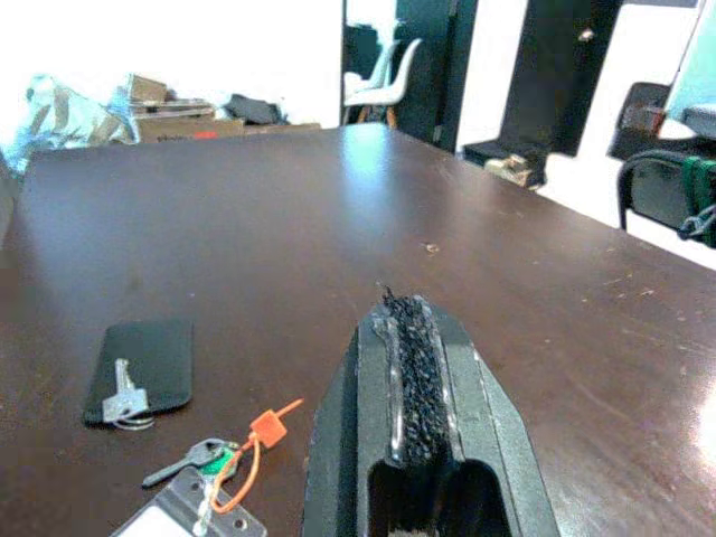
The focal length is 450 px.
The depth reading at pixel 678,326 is 39 centimetres.
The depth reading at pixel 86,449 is 26 centimetres.
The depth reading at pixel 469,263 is 47 centimetres.
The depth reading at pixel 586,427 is 29 centimetres.
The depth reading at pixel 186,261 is 46 centimetres.
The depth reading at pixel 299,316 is 38 centimetres.
